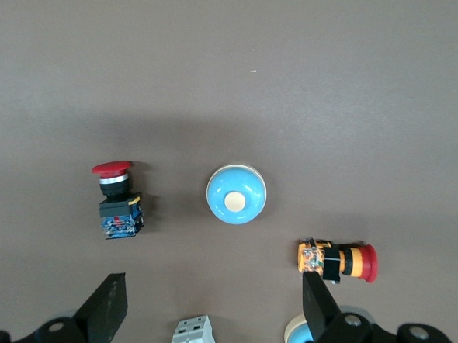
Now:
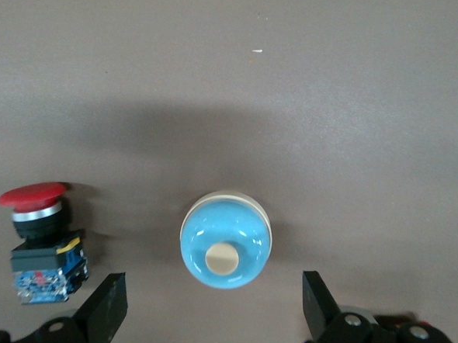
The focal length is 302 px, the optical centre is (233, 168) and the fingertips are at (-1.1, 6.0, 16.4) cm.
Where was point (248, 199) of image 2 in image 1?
[250, 167]
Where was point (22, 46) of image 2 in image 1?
[99, 72]
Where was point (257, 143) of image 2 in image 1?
[254, 132]
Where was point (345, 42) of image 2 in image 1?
[309, 63]
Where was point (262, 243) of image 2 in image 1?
[260, 192]
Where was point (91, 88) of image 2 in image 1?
[145, 98]
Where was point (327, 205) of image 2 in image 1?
[302, 170]
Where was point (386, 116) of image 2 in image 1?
[338, 111]
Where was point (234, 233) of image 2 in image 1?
[241, 186]
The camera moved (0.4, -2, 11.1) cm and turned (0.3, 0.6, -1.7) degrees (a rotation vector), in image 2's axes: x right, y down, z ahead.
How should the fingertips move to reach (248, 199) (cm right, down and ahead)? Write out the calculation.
Match in image 1: (250, 167)
Lens distortion: small
Without the rotation = (250, 167) rotated by (-0.3, -0.6, 1.7) degrees = (247, 169)
Disparity in y = 169 − 199 = -30 px
Pixels from centre = 169 − 168 = 1 px
Depth = (focal length × move down − pixels from centre × move ahead) / disparity = (302 × (-2) − 1 × 11.1) / (-30) = (-604 − 11.1) / (-30) = -615.1 / (-30) = 20.5 cm
Right of the camera = (x − centre x) × depth / focal length = (248 − 233) × 20.5 / 302 = 1.0 cm
Down from the camera = (y − centre y) × depth / focal length = (199 − 168) × 20.5 / 302 = 2.1 cm
Offset = (right, down, depth) − fingertips = (1.0, 2.1, 20.5) − (-1.1, 6.0, 16.4) = (2.1, -3.9, 4.1) cm
Between the fingers? no
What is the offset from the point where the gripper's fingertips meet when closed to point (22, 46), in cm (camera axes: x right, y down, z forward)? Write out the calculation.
Match in image 1: (99, 72)
Lens distortion: small
Without the rotation = (99, 72) rotated by (-0.3, -0.6, 1.7) degrees = (98, 69)
Disparity in x = 98 − 22 = 76 px
Pixels from centre = 98 − 233 = -135 px
Depth = (focal length × move right − pixels from centre × move ahead) / disparity = (302 × 0.4 − (-135) × 11.1) / 76 = (120.8 − (-1498.5)) / 76 = 1619.3 / 76 = 21.3 cm
Right of the camera ≈ -15.2 cm
Down from the camera ≈ -8.7 cm
Offset = (right, down, depth) − fingertips = (-15.2, -8.7, 21.3) − (-1.1, 6.0, 16.4) = (-14.1, -14.7, 4.9) cm
Between the fingers? no
